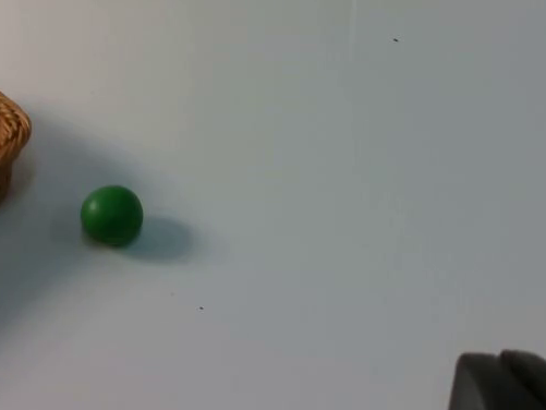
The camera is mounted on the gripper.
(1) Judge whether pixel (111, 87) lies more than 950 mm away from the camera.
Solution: no
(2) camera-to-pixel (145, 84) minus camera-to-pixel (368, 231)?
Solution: roughly 117 mm
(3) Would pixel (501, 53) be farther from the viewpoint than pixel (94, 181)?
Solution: yes
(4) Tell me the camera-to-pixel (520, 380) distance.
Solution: roughly 107 mm
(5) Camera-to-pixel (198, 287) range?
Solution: roughly 470 mm
